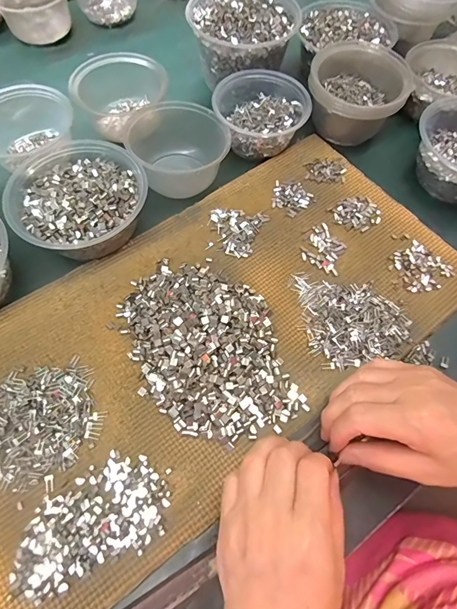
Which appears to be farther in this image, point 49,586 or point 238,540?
point 49,586

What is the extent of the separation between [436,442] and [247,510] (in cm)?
13.0

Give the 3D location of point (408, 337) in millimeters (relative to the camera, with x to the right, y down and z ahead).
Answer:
(170, 31, 348)

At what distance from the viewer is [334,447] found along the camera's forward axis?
284 millimetres

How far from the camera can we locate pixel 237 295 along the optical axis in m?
0.360

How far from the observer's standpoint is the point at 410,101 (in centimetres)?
46.8

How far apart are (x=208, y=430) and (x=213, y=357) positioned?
0.198 ft

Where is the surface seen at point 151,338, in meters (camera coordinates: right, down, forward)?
(-0.070, 0.031, 0.334)

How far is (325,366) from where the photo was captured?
339 millimetres

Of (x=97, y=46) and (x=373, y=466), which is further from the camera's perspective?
(x=97, y=46)

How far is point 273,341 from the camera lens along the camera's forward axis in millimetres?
348

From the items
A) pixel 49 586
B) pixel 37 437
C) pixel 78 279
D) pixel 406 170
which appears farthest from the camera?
pixel 406 170

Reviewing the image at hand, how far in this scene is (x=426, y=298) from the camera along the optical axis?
0.369 m

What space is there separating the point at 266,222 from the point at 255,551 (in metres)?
0.304

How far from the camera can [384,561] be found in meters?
0.330

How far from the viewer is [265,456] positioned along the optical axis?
260mm

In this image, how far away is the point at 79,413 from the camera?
31.4 cm

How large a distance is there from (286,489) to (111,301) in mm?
233

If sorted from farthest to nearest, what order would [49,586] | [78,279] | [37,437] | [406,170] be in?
[406,170], [78,279], [37,437], [49,586]

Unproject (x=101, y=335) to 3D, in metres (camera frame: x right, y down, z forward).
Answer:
(-0.121, 0.030, 0.347)

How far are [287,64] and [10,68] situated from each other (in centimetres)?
41.1

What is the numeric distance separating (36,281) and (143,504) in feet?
0.800

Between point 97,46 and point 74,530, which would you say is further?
point 97,46
